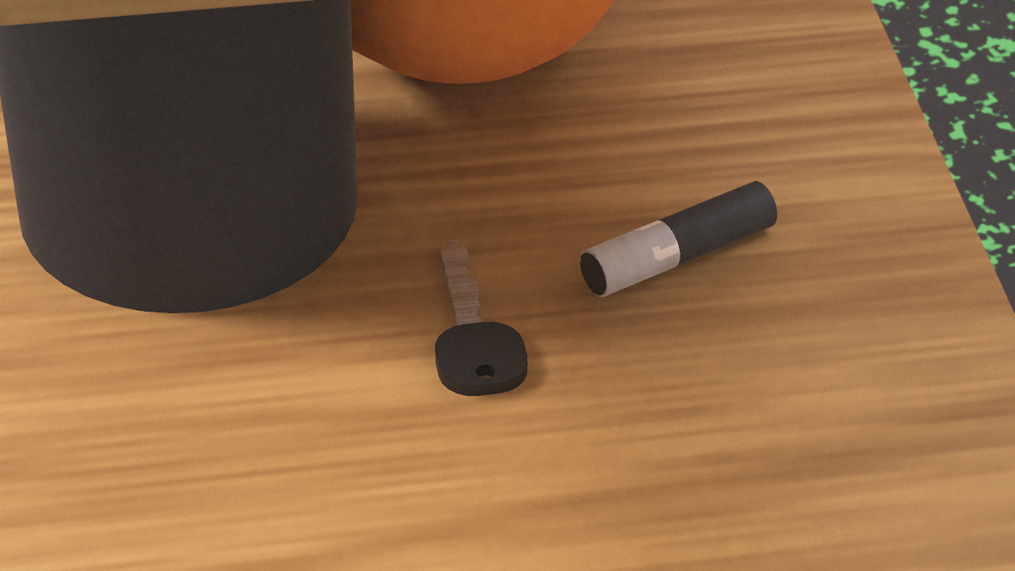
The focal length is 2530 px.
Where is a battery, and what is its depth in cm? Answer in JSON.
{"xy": [678, 239], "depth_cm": 52.7}
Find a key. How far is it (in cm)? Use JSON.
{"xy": [475, 338], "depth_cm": 51.3}
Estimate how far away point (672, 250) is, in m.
0.527
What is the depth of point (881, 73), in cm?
58.6
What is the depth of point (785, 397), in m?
0.505
